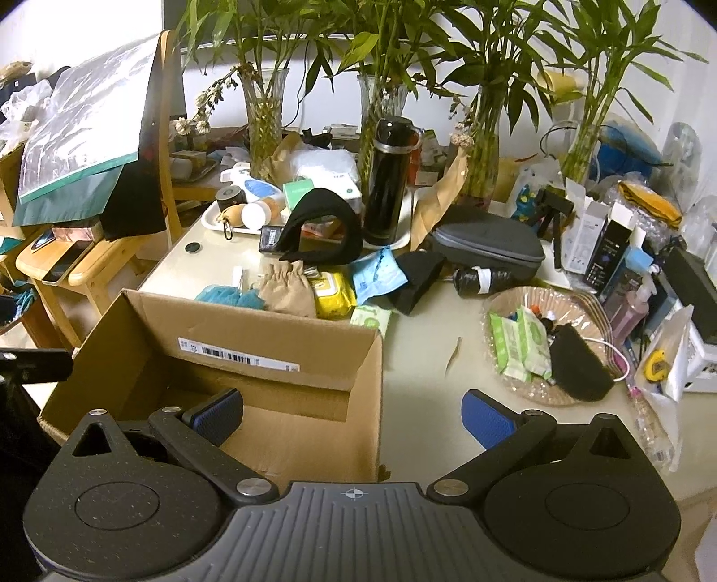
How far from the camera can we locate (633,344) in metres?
0.481

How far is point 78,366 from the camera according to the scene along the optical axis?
218 millimetres

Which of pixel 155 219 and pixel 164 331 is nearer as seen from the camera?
pixel 164 331

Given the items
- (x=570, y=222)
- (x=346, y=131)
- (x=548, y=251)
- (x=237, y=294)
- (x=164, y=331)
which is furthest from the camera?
(x=346, y=131)

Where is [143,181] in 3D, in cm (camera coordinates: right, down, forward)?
(-52.9, -32.4, 67.5)

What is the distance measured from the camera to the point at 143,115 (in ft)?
1.858

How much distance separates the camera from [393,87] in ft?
1.710

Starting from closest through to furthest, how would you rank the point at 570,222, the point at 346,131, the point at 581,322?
the point at 581,322 → the point at 570,222 → the point at 346,131

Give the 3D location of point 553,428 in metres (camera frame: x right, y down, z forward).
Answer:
(0.054, 0.032, 0.075)

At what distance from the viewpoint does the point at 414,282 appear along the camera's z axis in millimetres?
505

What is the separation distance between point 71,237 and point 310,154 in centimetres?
65.7

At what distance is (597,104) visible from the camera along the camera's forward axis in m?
0.469

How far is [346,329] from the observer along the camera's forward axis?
0.902 ft

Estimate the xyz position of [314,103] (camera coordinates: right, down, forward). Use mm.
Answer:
(-150, -776, 1079)

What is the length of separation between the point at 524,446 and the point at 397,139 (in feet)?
1.678

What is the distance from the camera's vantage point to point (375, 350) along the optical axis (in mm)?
264

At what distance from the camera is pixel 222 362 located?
0.317 meters

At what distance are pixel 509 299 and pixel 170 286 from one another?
0.582m

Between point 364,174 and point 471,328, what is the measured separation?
0.389 meters

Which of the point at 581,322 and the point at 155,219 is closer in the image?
the point at 581,322

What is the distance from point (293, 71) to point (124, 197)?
784 mm

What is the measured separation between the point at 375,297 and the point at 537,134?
93.6 centimetres

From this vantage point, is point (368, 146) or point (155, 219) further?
point (155, 219)
